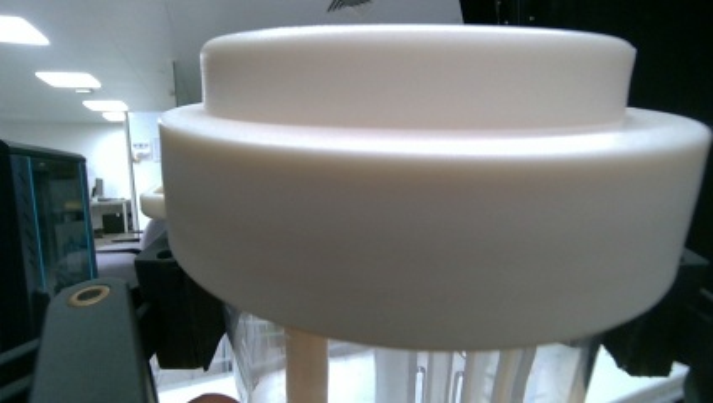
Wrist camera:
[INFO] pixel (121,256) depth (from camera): 2.91 m
